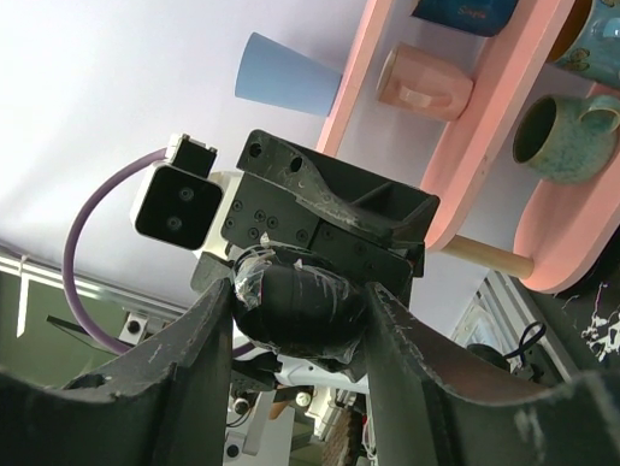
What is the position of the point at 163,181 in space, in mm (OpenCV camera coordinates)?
(-82, -29, 261)

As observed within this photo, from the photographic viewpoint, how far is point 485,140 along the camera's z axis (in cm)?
51.6

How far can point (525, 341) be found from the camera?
0.661 m

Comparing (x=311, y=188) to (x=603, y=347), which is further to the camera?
(x=603, y=347)

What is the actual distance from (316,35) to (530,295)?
1.594ft

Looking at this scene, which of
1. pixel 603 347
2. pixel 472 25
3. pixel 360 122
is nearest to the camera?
pixel 603 347

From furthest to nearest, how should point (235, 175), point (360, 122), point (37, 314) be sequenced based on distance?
point (37, 314), point (360, 122), point (235, 175)

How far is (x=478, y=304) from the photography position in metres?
0.830

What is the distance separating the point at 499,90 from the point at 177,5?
1.469 ft

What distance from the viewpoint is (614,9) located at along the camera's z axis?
1.566 feet

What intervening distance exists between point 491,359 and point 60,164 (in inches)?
28.10

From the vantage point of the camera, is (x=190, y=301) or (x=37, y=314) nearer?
(x=190, y=301)

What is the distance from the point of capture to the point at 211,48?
677 millimetres

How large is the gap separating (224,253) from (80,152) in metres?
0.616

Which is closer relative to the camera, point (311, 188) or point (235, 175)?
point (311, 188)

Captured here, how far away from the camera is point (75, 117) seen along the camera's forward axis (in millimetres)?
736

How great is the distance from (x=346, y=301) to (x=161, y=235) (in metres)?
0.174

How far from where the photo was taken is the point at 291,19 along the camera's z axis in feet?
2.141

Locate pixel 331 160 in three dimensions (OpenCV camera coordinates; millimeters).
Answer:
(11, -36, 232)

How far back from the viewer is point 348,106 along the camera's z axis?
1.612 feet

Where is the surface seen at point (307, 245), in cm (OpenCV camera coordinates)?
(-0.1, 0.6, 23.6)

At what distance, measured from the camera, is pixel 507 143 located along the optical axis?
71.2 cm

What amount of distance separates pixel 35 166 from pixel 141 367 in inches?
32.94
